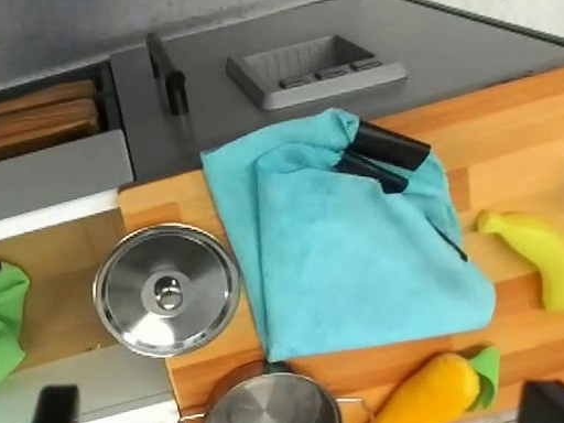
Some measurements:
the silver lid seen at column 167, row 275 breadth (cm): 9.7
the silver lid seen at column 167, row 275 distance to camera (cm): 54.2
